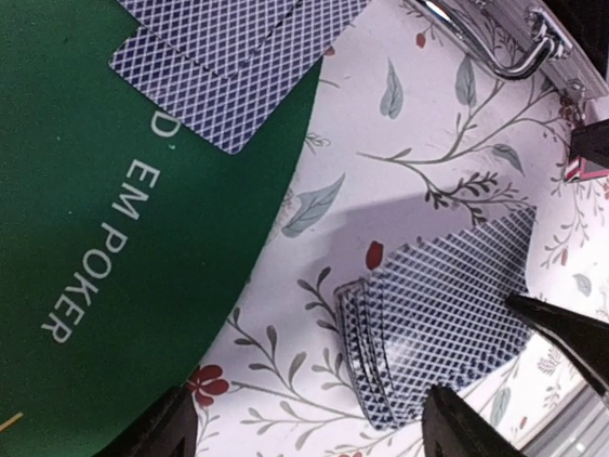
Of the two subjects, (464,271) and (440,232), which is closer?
(464,271)

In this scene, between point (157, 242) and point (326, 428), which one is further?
point (326, 428)

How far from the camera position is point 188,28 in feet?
0.38

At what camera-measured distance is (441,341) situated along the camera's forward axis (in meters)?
0.13

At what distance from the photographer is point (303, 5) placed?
124 millimetres

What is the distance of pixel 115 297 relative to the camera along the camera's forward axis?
0.11 m

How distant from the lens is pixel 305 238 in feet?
0.44

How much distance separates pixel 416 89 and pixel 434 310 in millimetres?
93

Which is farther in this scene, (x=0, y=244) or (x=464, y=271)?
(x=464, y=271)

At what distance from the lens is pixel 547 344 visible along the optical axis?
18.0 centimetres

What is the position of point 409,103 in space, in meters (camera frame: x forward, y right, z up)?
(0.147, 0.045, 0.053)

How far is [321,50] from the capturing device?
0.12 m

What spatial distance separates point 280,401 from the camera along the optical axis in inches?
5.23

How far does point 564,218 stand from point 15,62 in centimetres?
27.9

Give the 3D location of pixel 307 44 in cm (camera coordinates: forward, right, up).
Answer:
(11.9, 0.1, 6.4)

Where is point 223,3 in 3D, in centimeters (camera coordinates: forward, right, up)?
(11.7, -3.0, 8.3)

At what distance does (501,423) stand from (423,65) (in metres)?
0.20

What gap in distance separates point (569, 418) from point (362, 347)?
209 millimetres

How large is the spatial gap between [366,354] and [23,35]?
0.580 ft

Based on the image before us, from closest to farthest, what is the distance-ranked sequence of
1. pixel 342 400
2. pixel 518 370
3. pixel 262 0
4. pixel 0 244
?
pixel 0 244, pixel 262 0, pixel 342 400, pixel 518 370

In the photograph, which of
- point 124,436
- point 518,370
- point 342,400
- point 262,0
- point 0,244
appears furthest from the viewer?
point 518,370

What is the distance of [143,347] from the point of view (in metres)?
0.12

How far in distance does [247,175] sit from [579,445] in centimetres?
32.1
